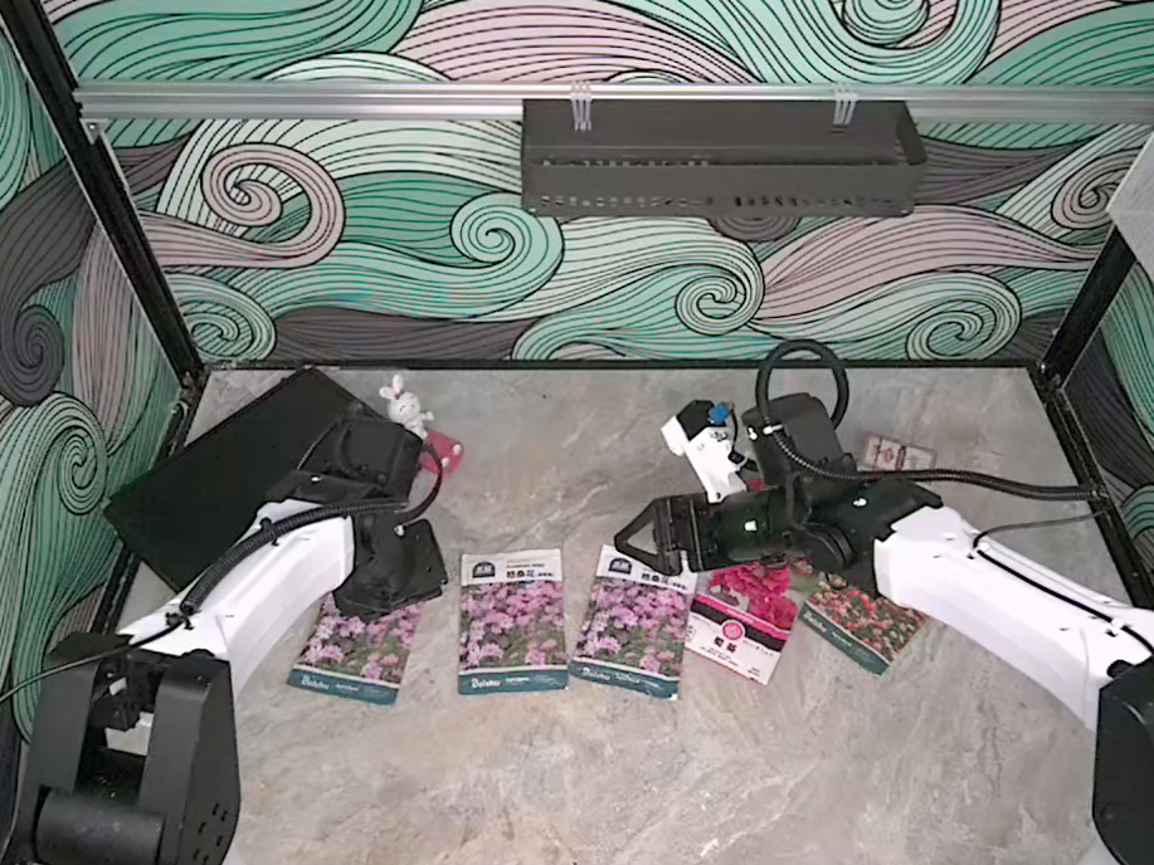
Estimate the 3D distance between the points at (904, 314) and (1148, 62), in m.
0.39
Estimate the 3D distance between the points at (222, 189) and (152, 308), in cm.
20.8
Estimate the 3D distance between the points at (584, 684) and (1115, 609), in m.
0.54
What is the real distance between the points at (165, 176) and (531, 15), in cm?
47.4
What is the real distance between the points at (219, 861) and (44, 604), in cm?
59.5
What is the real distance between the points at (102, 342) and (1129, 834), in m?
1.09
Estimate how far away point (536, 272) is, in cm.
116.9
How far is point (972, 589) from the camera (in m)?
0.56
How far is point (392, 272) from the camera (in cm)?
117.2
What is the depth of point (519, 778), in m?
0.88
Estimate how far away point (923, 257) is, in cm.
115.3
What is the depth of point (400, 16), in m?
0.92
